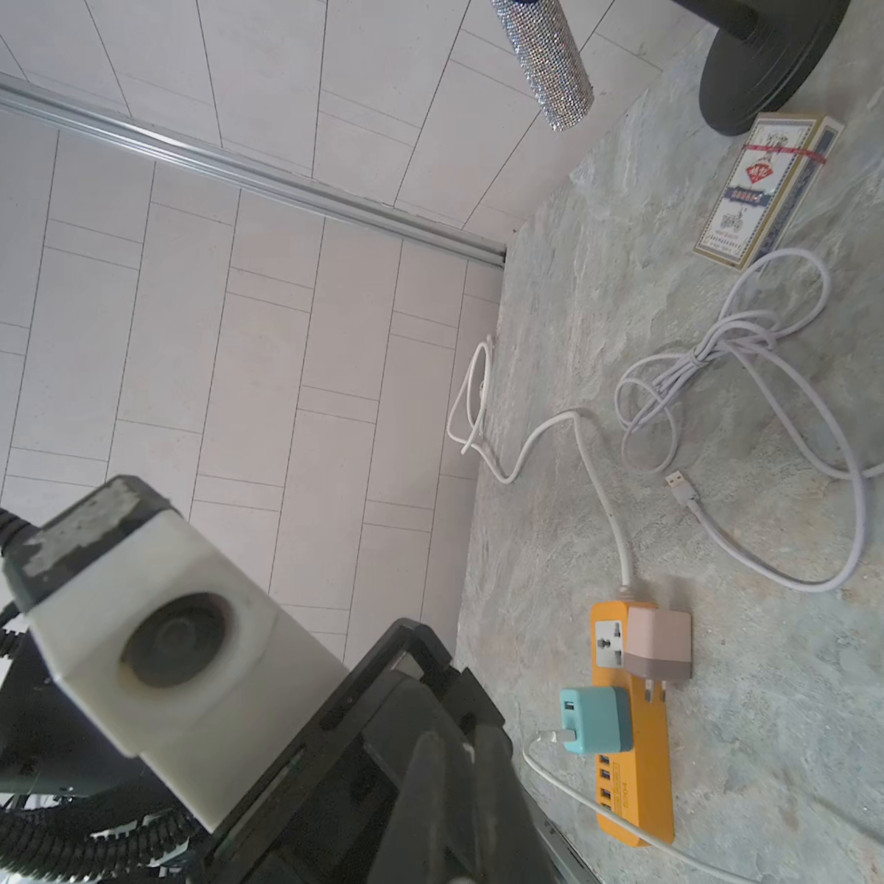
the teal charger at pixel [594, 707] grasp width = 5 centimetres
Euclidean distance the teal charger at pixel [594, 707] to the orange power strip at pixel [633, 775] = 5 centimetres
